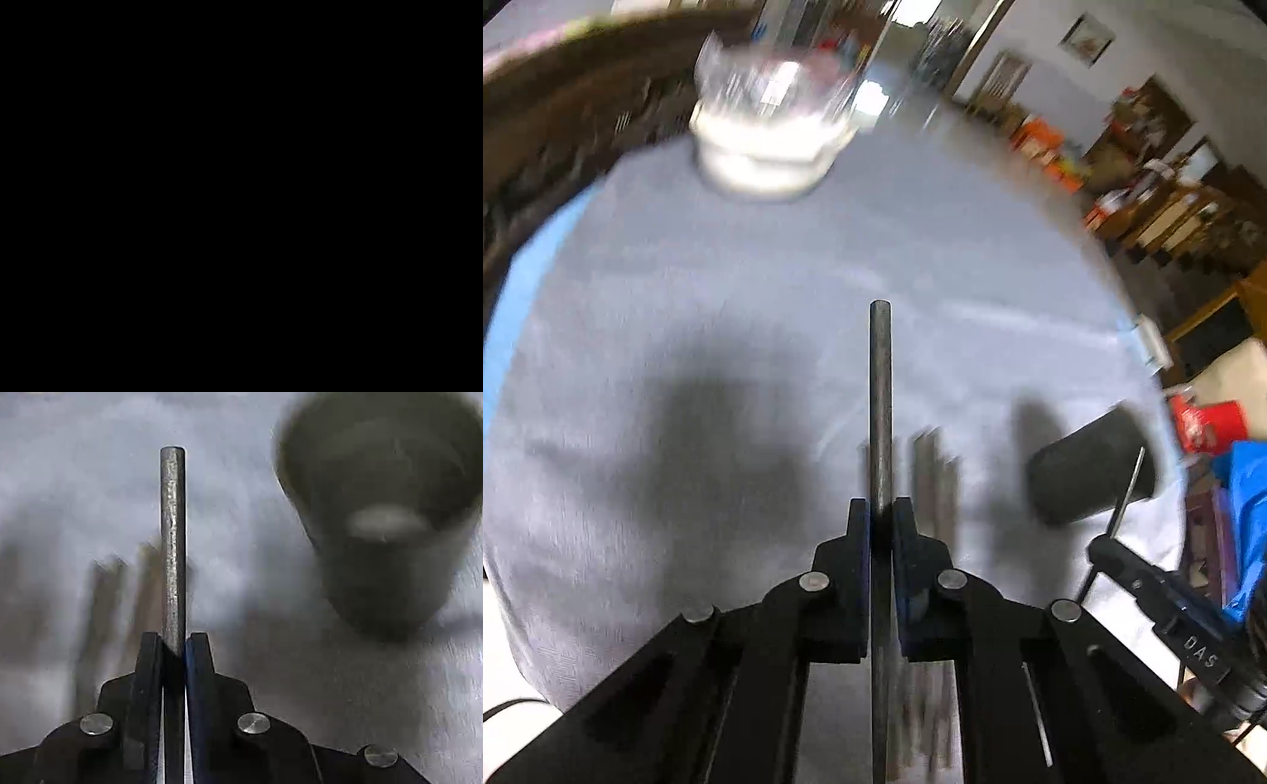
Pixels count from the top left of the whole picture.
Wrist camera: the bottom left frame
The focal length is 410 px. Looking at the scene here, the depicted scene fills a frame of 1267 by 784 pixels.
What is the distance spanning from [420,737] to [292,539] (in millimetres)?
126

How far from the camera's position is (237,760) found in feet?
0.26

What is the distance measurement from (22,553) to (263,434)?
8.30 inches

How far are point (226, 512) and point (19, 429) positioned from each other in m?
0.31

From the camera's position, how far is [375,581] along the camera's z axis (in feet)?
0.46

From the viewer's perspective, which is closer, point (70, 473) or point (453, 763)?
point (453, 763)

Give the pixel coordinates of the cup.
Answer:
(388,513)

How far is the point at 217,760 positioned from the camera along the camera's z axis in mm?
77

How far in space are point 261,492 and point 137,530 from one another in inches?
3.43

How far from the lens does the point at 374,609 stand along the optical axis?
16.5 cm

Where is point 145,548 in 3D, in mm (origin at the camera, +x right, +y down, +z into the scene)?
(-62, -25, 260)

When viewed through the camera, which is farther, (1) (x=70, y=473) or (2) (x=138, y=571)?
(1) (x=70, y=473)

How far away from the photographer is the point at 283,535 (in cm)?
23.2

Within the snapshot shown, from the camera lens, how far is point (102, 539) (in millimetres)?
275

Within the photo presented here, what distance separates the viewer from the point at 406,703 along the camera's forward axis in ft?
0.57

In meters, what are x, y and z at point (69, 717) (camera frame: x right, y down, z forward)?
(-0.099, 0.080, 0.222)

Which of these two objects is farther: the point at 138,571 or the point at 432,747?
the point at 138,571

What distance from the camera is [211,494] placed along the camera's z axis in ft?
0.86
